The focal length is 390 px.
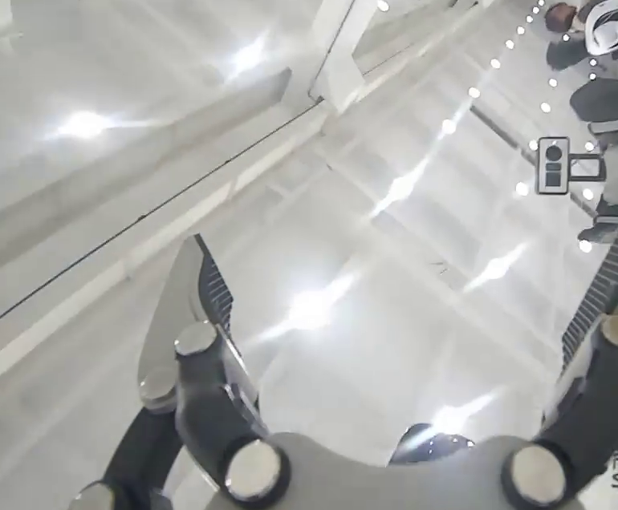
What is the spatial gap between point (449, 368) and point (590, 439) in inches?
165.35

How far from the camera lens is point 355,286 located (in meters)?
4.042

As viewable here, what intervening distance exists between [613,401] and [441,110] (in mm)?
5736

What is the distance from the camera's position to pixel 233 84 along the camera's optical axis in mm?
4191

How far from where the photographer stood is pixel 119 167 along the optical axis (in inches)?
149.79

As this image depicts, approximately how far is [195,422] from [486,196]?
517.2cm

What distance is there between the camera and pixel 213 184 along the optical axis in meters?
3.933

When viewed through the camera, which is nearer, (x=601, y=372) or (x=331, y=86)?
(x=601, y=372)

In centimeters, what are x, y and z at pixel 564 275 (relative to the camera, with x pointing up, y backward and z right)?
(-29.2, -434.1, 319.4)

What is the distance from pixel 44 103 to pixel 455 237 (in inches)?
167.02

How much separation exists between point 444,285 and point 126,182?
3.364 m

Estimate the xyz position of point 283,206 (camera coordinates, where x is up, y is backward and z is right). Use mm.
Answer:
(514, -4241, -224)

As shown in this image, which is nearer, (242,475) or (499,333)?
(242,475)

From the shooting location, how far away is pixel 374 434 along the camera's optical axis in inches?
141.19

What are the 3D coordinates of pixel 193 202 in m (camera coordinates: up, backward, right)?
(0.492, -3.834, -1.036)

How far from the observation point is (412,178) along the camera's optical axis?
14.983 feet

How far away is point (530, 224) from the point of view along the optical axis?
4.544 m

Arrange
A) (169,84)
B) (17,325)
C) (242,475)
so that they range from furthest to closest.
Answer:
(169,84) → (17,325) → (242,475)

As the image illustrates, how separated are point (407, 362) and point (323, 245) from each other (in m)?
1.460

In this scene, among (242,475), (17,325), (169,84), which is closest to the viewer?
(242,475)

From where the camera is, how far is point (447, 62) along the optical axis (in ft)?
17.917

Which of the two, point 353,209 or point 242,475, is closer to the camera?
point 242,475

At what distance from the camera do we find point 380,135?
15.615 feet
